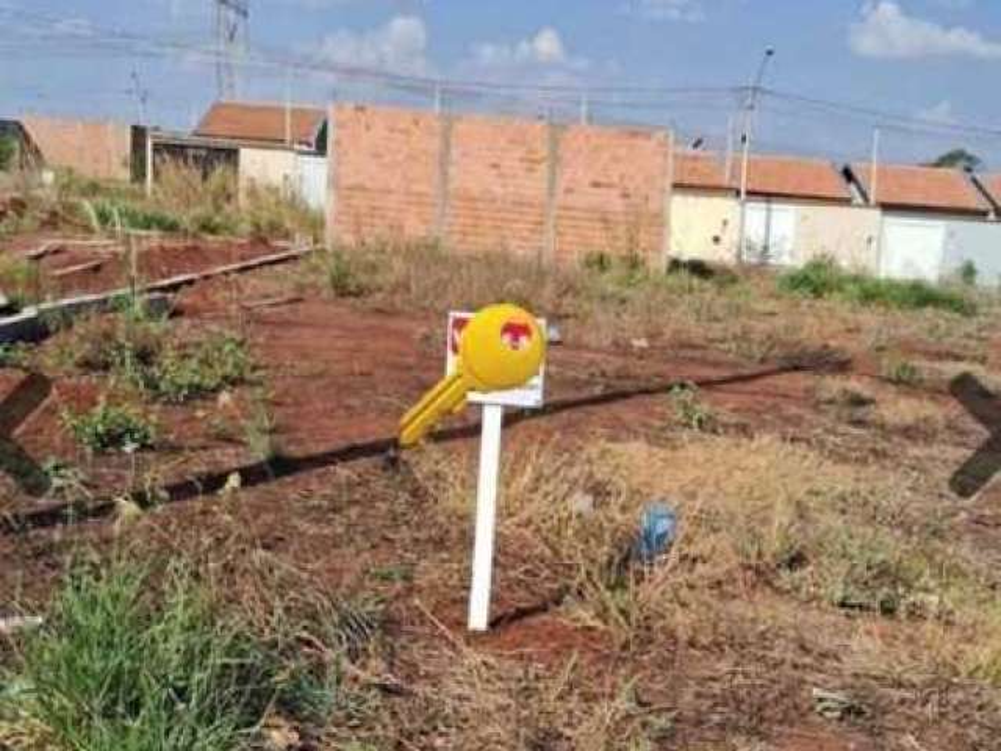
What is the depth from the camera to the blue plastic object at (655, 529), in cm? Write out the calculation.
Edges: (663, 502), (648, 564)
Real size across the line of sight ≈ 23.2 cm
Size in pixels = √((663 − 648)² + (564 − 502)²) = 64 px
Focal length ≈ 1440 px
Depth = focal length × real size / size in pixels = 1440 × 23.2 / 64 = 522.0 cm
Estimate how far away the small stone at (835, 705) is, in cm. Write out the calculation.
Edges: (812, 701), (865, 711)
Real size across the line of sight ≈ 15.0 cm
Size in pixels = √((865 − 812)² + (711 − 701)²) = 54 px
Depth = focal length × real size / size in pixels = 1440 × 15.0 / 54 = 400.0 cm
